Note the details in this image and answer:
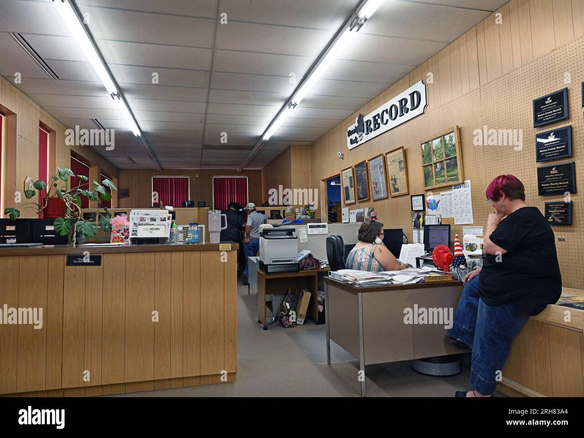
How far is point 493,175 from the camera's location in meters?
3.58

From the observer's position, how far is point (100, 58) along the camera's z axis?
14.0 ft

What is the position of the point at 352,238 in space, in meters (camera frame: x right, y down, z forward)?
(0.89, 0.30, 5.49)

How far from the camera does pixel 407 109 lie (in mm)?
5007

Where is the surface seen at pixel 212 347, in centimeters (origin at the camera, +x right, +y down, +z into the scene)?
(-62, 101, 289)

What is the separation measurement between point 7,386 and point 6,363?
0.15 metres

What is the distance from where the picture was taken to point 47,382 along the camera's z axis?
2619 millimetres

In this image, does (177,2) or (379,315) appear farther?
(177,2)

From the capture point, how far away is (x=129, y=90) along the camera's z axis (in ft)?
17.7

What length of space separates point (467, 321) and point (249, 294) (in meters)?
4.52

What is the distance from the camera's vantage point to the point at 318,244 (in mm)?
5292

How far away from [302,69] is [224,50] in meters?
1.10

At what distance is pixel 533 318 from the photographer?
235cm

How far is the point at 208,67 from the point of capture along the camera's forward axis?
15.4 feet

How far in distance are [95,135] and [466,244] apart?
788 cm

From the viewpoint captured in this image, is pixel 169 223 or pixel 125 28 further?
pixel 125 28

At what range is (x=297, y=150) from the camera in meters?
9.05

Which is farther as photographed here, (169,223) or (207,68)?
(207,68)

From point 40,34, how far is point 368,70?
148 inches

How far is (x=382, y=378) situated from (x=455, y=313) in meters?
0.78

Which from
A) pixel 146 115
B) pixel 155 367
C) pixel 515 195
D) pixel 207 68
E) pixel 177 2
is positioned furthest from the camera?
pixel 146 115

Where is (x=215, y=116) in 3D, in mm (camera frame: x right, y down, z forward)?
(-1376, -1862, 6688)

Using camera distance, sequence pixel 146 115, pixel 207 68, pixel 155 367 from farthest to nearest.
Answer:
pixel 146 115
pixel 207 68
pixel 155 367
